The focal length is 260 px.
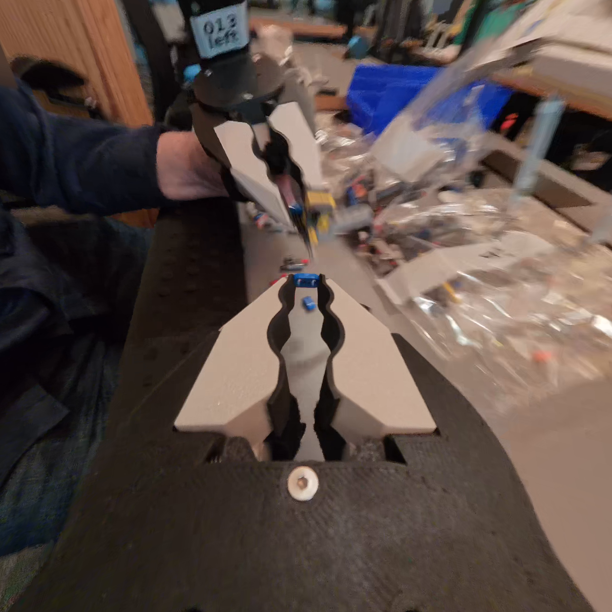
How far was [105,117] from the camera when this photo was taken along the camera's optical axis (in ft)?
1.493

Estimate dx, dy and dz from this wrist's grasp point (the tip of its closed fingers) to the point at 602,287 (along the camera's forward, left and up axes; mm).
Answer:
(86, -275, 2)

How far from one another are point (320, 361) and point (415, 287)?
0.125 metres

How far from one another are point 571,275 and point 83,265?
2.019 ft

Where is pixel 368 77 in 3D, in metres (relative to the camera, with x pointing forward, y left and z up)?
(0.635, -0.154, 0.564)

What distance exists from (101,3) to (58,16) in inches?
3.68

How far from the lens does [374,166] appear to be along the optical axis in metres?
0.312

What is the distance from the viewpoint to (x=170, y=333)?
0.681 ft

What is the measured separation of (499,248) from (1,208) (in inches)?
21.40

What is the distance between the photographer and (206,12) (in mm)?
171

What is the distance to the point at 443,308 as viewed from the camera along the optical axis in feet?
0.855

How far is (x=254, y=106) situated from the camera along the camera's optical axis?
199mm

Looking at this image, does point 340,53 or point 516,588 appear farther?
point 340,53

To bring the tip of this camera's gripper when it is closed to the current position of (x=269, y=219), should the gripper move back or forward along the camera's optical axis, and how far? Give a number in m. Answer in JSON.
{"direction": "forward", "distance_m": 0.193}

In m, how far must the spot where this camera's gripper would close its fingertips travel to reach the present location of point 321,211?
0.045

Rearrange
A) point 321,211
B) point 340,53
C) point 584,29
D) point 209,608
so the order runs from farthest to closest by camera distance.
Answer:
point 340,53 > point 584,29 > point 321,211 > point 209,608

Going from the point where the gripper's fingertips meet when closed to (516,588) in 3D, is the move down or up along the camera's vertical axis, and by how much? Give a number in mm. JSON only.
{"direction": "down", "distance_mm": 57}

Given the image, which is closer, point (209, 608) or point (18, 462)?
point (209, 608)

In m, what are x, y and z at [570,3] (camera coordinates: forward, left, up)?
(0.322, -0.332, 0.380)

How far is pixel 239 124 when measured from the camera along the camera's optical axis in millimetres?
192

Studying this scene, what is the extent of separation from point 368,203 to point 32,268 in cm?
36.9

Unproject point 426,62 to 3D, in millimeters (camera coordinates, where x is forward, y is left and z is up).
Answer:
(2598, -1221, 2466)

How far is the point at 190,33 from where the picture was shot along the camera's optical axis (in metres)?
0.182

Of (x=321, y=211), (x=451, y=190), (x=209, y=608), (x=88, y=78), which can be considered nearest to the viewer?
(x=209, y=608)

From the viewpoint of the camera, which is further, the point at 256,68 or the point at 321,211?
the point at 256,68

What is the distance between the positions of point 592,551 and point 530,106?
2.678m

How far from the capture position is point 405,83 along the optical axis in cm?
65.6
